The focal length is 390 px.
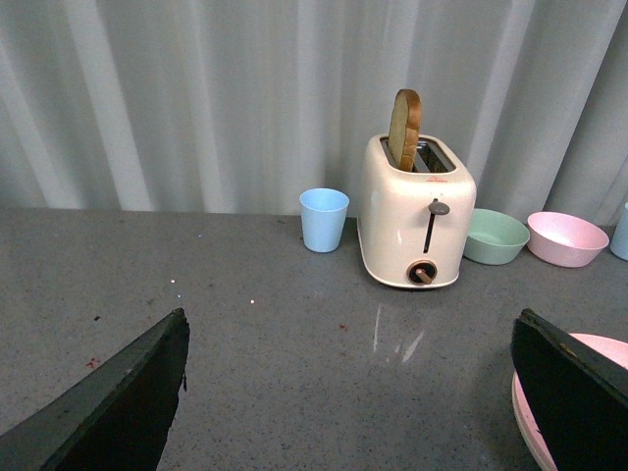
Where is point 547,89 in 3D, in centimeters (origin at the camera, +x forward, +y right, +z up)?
(61.3, 36.9, 23.9)

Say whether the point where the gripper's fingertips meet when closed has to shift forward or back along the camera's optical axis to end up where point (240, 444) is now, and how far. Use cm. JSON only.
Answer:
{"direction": "forward", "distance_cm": 25.5}

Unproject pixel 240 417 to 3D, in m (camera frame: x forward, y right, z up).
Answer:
(0.380, -0.071, -0.172)

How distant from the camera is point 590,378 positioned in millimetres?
74

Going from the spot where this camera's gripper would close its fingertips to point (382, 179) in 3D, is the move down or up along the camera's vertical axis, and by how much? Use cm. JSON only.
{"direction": "up", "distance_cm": 10.1}

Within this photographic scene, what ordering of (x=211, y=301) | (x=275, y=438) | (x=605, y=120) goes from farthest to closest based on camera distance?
(x=605, y=120)
(x=211, y=301)
(x=275, y=438)

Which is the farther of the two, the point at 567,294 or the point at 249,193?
the point at 249,193

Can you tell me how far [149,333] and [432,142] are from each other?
2.034ft

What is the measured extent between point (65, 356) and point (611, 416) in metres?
0.508

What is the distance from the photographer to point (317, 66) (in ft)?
1.964

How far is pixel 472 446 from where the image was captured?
1.183 ft

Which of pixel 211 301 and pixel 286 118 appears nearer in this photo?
pixel 211 301

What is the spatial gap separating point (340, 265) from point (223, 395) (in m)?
0.272

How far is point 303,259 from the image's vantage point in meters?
0.616

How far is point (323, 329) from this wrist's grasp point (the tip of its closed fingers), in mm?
395

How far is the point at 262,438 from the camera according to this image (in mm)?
363

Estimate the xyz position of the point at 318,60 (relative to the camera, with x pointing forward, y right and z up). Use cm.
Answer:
(59.6, 0.7, 27.6)

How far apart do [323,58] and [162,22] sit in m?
0.247

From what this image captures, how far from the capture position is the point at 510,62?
595 millimetres

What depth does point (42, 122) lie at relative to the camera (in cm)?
63.6

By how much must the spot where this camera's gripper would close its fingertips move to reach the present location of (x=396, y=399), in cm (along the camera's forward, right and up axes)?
(30.1, 7.7, -14.2)

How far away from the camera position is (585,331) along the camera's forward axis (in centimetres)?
49.8

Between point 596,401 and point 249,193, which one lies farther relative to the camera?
point 249,193

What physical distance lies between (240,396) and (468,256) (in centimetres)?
41.8

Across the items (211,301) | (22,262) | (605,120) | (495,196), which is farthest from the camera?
(495,196)

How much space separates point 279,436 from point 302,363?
90 mm

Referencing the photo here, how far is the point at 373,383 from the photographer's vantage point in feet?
1.376
